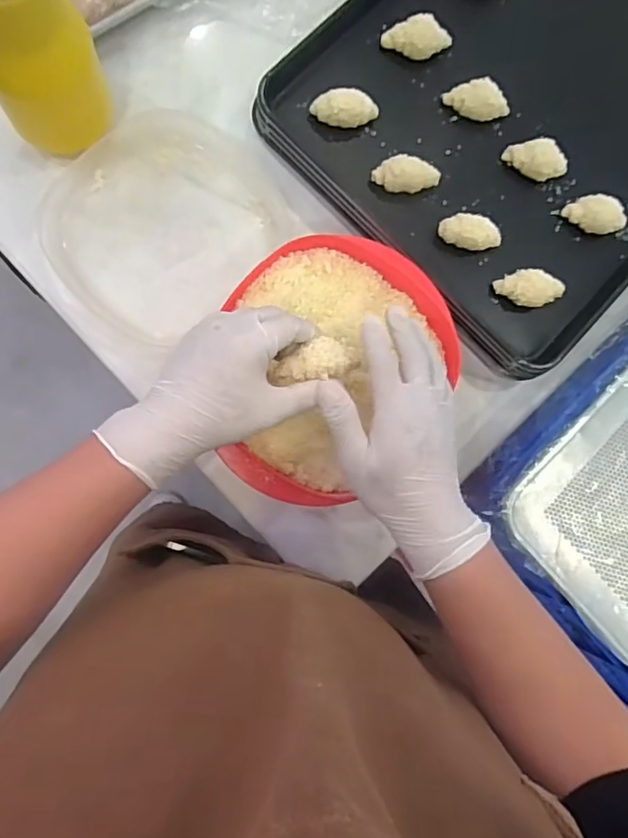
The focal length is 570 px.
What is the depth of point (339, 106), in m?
0.55
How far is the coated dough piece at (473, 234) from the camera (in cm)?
56.5
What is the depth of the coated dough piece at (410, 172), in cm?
56.4
